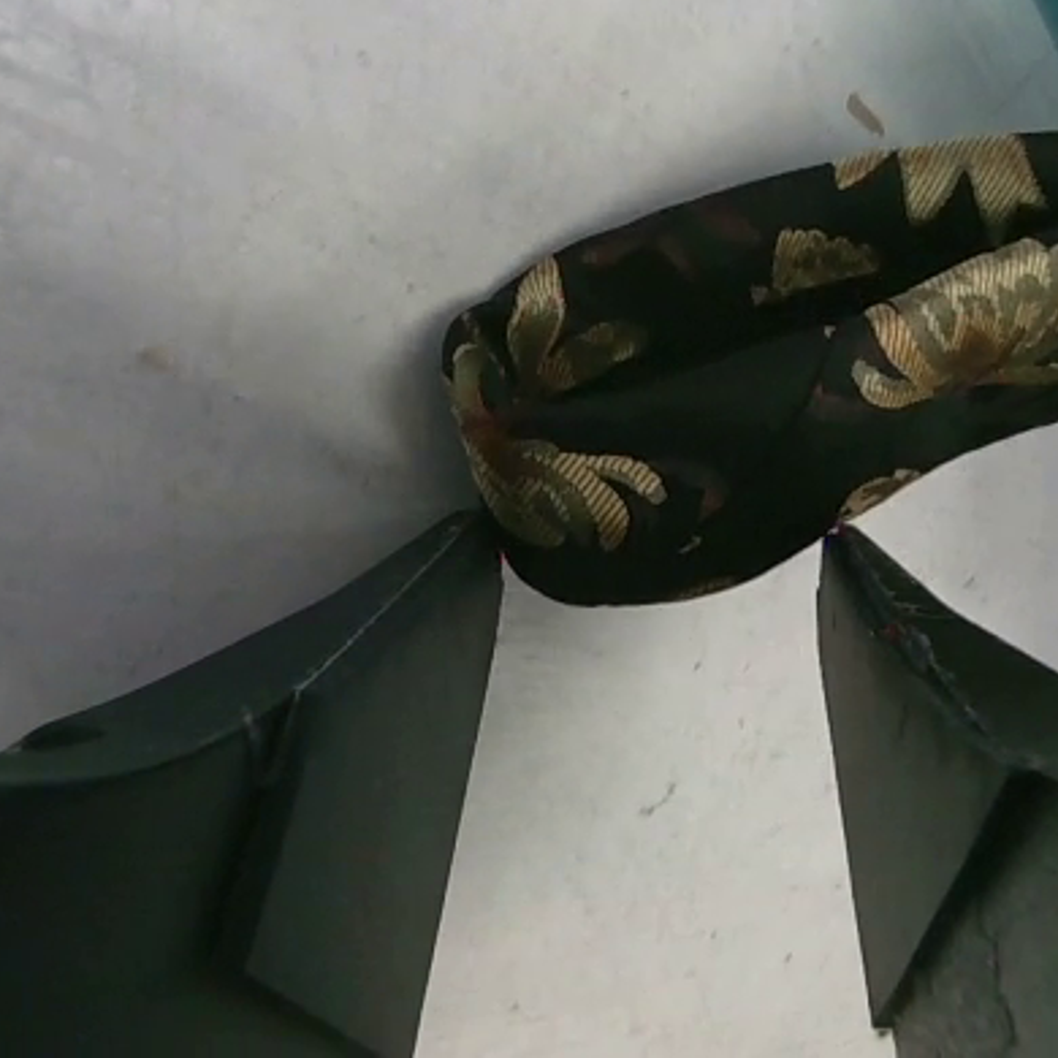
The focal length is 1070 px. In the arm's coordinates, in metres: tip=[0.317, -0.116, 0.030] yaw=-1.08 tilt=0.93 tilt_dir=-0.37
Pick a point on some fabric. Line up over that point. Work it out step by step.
Fabric: pixel (728, 373)
Going straight down, the gripper lands at: (653, 541)
Offset right in the image ≈ 0.001 m
Offset up in the image ≈ 0.028 m
Image right, in the arm's axes = (cos(yaw), sin(yaw)) = (cos(-1.08), sin(-1.08)) = (0.471, -0.882)
Image up, in the arm's axes = (-sin(yaw), cos(yaw)) = (0.882, 0.471)
Move = offset right × image right + offset up × image up = 0.001 × (0.471, -0.882) + 0.028 × (0.882, 0.471) = (0.025, 0.012) m
Target = tip + move = (0.317, -0.116) + (0.025, 0.012) = (0.342, -0.104) m
Distance to move = √(0.025² + 0.012²) = 0.028 m
Already lined up (within 0.02 m)? 0.028 ≥ 0.02, so no
